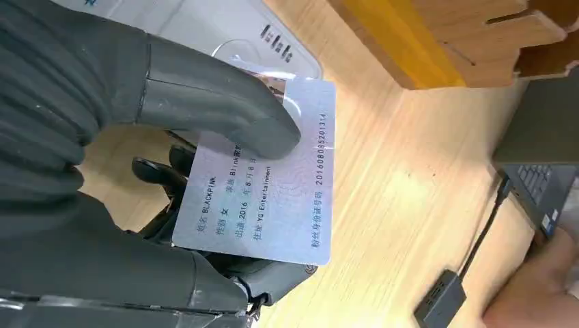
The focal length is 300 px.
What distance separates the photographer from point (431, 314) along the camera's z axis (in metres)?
0.331

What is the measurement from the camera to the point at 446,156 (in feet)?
1.048

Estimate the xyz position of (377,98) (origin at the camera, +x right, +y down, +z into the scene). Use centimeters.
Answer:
(7.4, -5.7, 25.0)

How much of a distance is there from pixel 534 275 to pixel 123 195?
1.906 ft

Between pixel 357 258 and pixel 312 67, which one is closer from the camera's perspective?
pixel 312 67

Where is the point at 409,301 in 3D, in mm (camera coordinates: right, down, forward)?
(136, 153, 333)

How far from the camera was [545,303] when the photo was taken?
40.8 centimetres

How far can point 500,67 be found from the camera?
0.187 metres

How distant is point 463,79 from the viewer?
0.216m

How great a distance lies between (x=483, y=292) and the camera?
44.3 centimetres

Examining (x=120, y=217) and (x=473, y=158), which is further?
(x=473, y=158)

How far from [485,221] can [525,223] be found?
14.3 centimetres

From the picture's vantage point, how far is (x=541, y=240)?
518mm

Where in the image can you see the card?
(270,188)

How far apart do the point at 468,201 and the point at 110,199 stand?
14.99 inches

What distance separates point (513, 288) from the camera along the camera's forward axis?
45.0 cm

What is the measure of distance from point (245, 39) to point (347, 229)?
0.172 meters

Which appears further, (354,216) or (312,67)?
(354,216)
